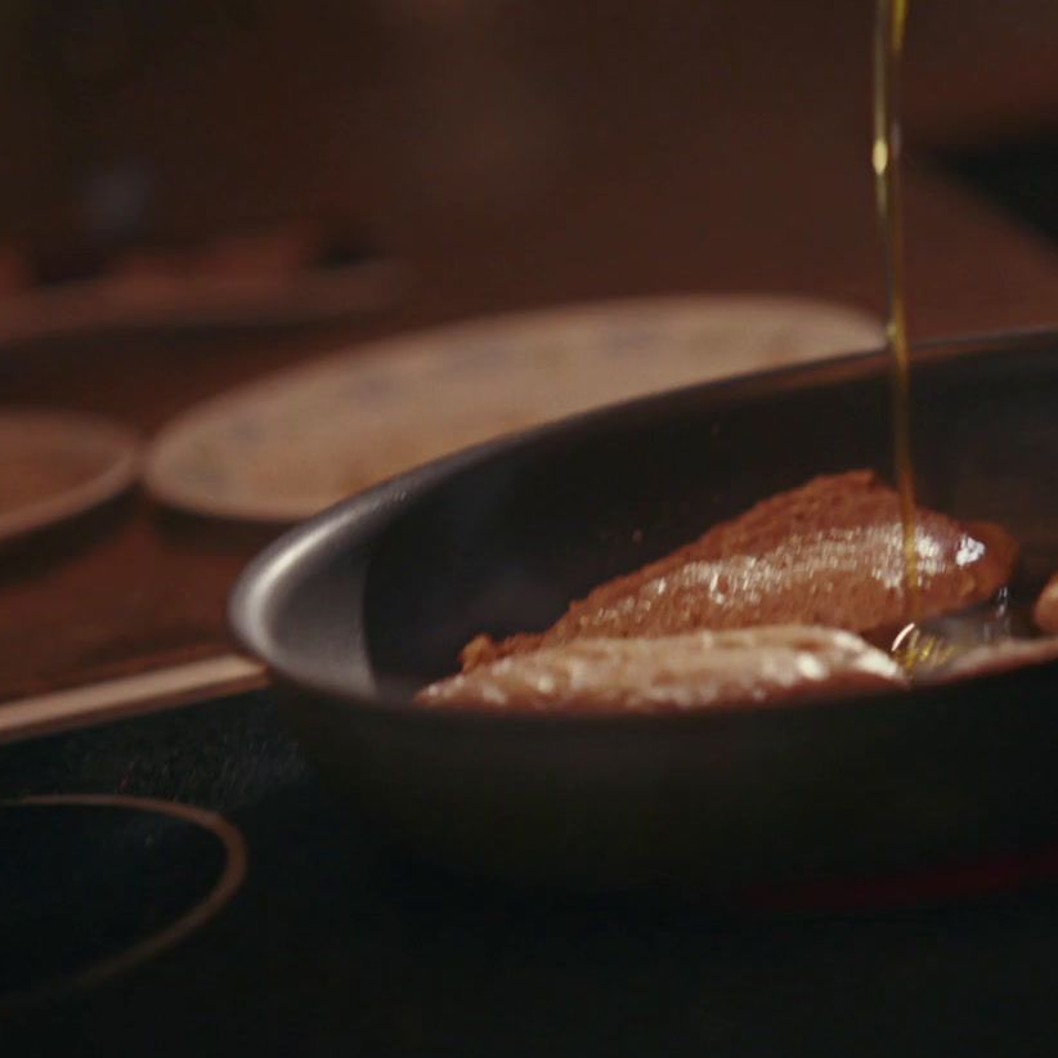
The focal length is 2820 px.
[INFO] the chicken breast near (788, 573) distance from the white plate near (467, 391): 0.329 m
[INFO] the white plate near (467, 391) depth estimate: 0.952 m
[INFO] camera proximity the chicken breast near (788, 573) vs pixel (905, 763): pixel (905, 763)
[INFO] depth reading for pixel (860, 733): 0.496 m
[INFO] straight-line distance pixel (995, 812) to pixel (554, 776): 0.080 m
